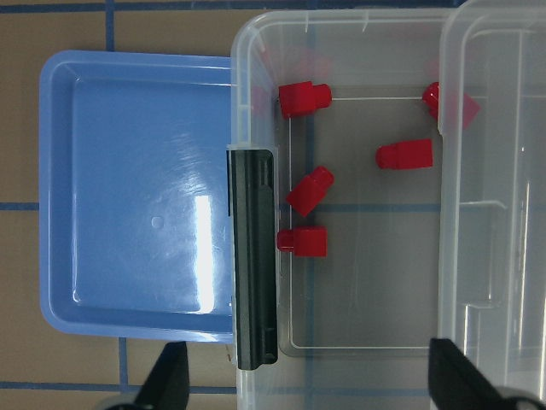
Depth to point column 374, row 325, please. (Unit: cm)
roughly 48.8 cm

How distant is point column 374, row 325 from point column 158, row 219 in cm?
roughly 29.6 cm

What's the depth of point column 158, row 219 in this frame in cm?
roughly 48.5 cm

At what distance from the camera does point column 217, row 67 appear in cm?
roughly 44.2 cm

Compute the depth of point column 8, row 323 in camera coordinates. (Unit: cm)
roughly 50.3 cm

